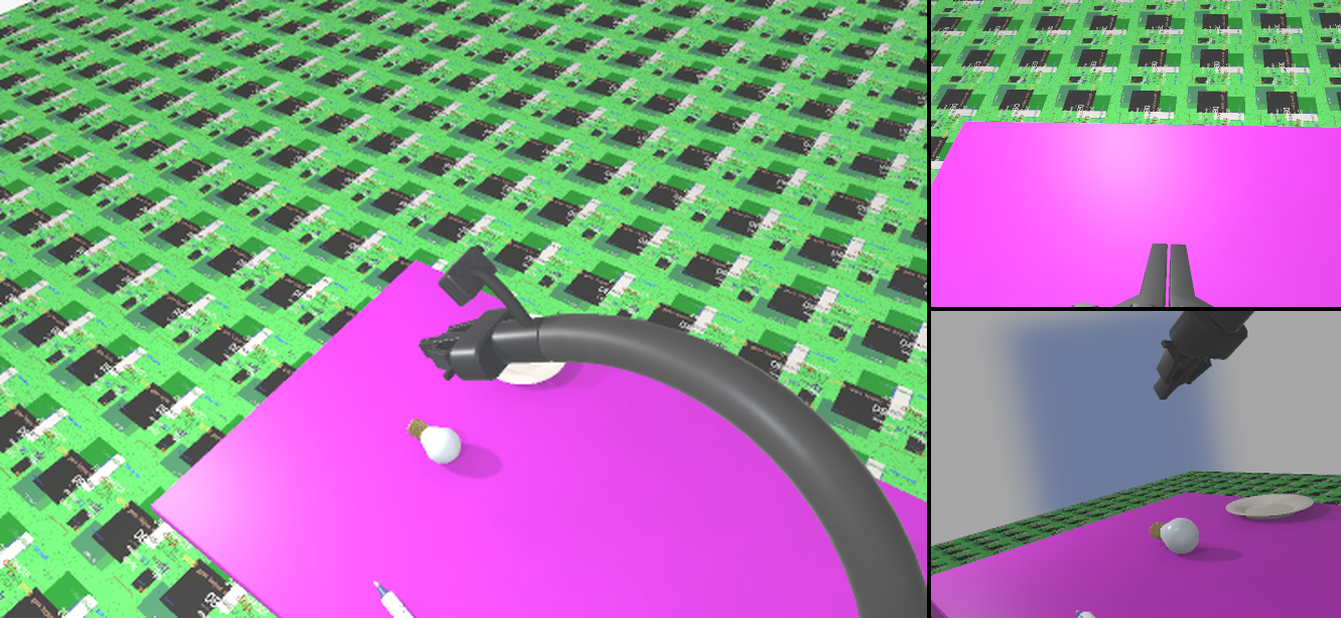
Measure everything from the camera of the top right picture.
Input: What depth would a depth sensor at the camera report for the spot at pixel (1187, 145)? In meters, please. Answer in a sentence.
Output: The spot at pixel (1187, 145) has a depth from the camera of 0.46 meters.
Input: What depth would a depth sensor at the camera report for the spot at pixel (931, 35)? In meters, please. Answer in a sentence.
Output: The spot at pixel (931, 35) has a depth from the camera of 2.36 meters.
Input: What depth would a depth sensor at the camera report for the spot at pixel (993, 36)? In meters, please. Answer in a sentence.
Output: The spot at pixel (993, 36) has a depth from the camera of 2.28 meters.
